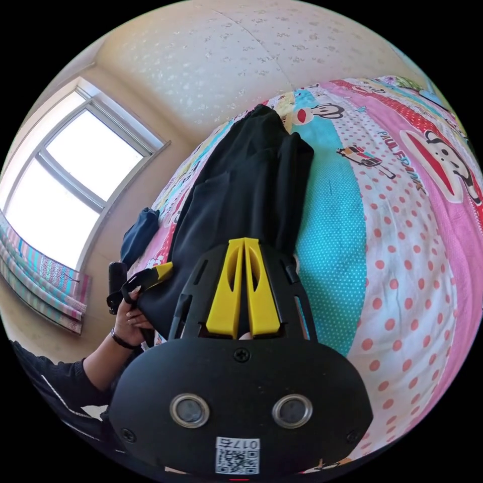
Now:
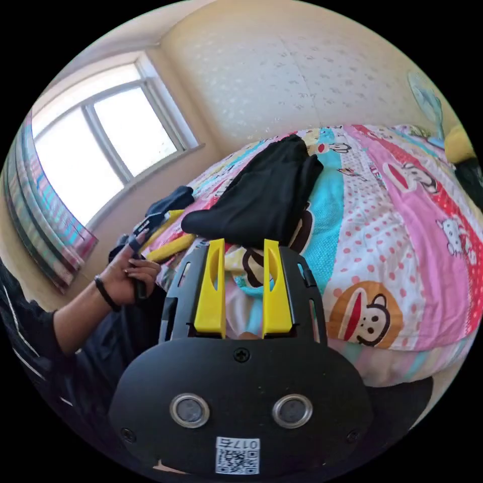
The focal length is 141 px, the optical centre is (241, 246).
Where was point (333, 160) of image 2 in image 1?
[326, 132]
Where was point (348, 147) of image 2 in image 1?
[340, 109]
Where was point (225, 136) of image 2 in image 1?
[190, 125]
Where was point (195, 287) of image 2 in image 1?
moved
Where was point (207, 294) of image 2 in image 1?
moved
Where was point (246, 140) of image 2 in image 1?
[214, 123]
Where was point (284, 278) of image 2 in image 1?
moved
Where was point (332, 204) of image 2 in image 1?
[343, 272]
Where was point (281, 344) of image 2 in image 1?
on the gripper
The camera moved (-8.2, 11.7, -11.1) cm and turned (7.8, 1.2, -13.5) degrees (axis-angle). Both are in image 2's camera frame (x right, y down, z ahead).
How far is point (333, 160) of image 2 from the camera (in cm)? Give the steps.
Same point in image 1: (326, 132)
Lens distortion: too large to triangulate
Estimated depth ≈ 33.3 cm
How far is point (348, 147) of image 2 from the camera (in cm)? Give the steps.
Same point in image 1: (340, 109)
Lens distortion: too large to triangulate
Estimated depth ≈ 37.1 cm
